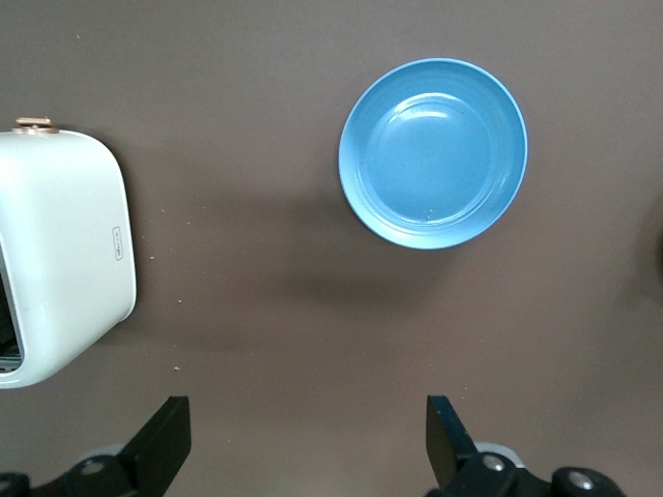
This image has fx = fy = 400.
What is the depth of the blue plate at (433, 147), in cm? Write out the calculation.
Real span ≈ 19.6 cm
Edge pixels: (433, 59), (433, 247)
Span in the image = 247 − 59 = 188 px
Depth = focal length × real span / span in the image = 400 × 19.6 / 188 = 41.7 cm
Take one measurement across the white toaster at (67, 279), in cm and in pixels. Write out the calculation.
Real span ≈ 23.2 cm
Edge pixels: (67, 132), (67, 362)
Span in the image = 362 − 132 = 230 px
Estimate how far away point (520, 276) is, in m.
0.489
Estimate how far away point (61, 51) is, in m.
0.425
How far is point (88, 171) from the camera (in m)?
0.396
